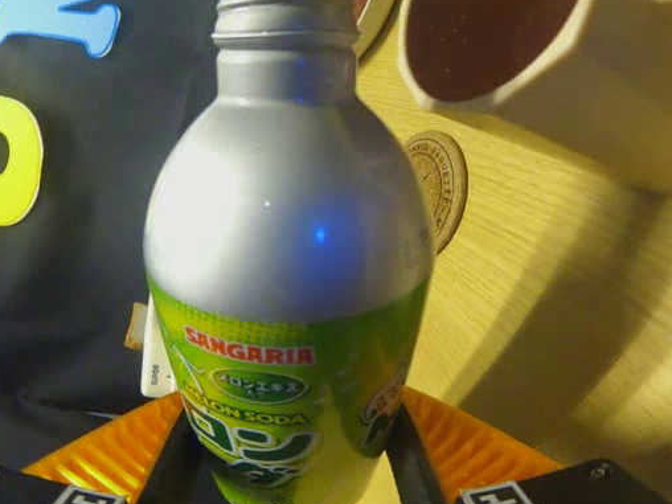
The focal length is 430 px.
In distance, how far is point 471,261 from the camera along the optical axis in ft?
0.832

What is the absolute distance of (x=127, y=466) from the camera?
0.091 metres

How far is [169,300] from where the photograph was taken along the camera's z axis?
0.272ft

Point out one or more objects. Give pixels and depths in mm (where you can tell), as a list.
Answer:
- bottle (289, 258): 73 mm
- cup (573, 40)
- round coaster (438, 185): 287 mm
- wooden table (626, 324): 157 mm

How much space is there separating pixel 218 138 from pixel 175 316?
4.2 cm

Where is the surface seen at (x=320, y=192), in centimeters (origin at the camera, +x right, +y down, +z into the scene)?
(-0.3, -1.2, 7.4)

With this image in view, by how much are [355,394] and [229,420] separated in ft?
0.104

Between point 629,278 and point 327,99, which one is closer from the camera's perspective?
point 327,99

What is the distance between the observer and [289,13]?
0.223 feet

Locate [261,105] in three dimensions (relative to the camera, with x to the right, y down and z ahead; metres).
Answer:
(-0.014, -0.032, 0.076)

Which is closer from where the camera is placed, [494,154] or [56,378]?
[494,154]

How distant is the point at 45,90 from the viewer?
56.4cm

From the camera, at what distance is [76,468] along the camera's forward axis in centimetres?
8.4

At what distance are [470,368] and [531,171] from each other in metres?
0.133

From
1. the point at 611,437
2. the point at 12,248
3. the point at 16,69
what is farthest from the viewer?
the point at 12,248

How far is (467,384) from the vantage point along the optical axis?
0.788 ft

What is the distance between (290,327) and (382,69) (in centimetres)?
36.4

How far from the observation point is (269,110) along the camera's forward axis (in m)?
0.076
